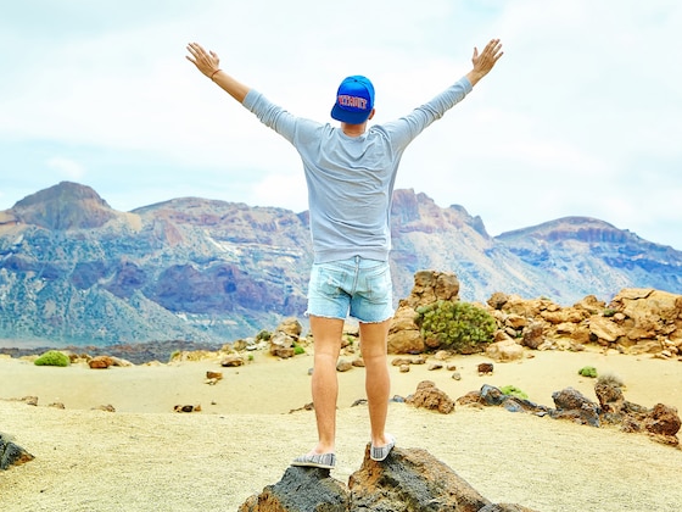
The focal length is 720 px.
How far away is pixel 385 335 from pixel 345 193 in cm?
107

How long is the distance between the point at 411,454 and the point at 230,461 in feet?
11.7

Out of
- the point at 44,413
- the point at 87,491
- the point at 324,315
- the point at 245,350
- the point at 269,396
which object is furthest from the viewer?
the point at 245,350

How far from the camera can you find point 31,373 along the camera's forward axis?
1787 centimetres

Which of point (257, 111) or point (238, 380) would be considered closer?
point (257, 111)

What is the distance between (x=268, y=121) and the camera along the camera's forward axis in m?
5.39

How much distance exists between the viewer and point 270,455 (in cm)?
879

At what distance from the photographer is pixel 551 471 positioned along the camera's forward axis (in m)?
8.67

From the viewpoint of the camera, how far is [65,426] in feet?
34.2

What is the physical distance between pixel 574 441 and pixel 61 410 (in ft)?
26.5

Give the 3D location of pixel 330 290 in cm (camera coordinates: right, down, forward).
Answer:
(-7, 24, 504)

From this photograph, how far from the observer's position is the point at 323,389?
16.2ft

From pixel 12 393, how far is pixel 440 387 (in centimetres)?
936

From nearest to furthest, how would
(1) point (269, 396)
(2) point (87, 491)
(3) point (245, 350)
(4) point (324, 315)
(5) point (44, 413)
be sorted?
(4) point (324, 315), (2) point (87, 491), (5) point (44, 413), (1) point (269, 396), (3) point (245, 350)

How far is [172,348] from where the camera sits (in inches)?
1374

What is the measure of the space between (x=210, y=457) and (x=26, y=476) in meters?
2.02

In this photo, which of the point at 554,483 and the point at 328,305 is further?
the point at 554,483

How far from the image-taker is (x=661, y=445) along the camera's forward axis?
10.9 metres

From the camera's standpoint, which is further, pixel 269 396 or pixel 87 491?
pixel 269 396

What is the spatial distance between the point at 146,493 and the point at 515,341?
14.9m

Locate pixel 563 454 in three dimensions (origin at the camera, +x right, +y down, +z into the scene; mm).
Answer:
(3003, 2673, 9601)

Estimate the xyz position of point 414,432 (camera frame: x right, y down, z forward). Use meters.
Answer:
(1.06, 2.54, 10.31)

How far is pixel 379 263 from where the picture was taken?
16.9 feet
